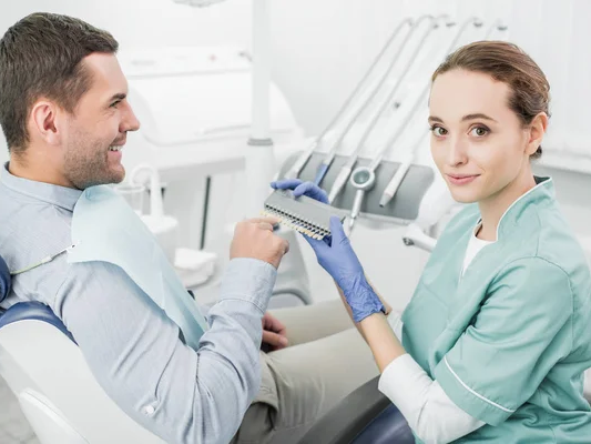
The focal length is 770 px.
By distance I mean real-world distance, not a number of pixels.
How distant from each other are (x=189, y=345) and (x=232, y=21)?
1813 mm

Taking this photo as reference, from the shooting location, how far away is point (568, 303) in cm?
104

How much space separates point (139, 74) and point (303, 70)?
0.87 metres

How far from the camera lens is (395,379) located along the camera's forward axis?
1.16 metres

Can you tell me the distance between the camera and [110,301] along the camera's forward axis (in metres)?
1.07

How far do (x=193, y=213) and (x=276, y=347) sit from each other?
1.22m

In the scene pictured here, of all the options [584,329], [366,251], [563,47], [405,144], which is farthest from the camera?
[366,251]

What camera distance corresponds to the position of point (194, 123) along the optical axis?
7.36 feet

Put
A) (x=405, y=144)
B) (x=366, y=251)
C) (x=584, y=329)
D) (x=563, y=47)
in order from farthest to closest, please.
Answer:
(x=366, y=251), (x=563, y=47), (x=405, y=144), (x=584, y=329)

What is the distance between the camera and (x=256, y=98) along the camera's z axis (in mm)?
1904

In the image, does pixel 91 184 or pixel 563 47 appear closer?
pixel 91 184

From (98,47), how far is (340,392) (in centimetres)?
75

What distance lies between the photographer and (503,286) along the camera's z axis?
1058 mm

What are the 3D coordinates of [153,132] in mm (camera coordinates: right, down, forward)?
(-403, -253, 2167)

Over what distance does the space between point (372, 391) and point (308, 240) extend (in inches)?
10.9

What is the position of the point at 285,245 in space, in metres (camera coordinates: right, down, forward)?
(-0.02, 0.04, 1.26)

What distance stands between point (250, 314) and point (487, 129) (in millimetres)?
447

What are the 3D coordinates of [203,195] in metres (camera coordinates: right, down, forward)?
(-0.33, -0.09, 2.75)

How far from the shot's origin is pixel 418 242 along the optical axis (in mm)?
1602

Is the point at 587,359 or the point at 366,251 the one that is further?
the point at 366,251

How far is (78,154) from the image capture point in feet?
3.81

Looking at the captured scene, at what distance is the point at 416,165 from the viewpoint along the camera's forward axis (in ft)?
5.76

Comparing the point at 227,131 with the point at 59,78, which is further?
the point at 227,131
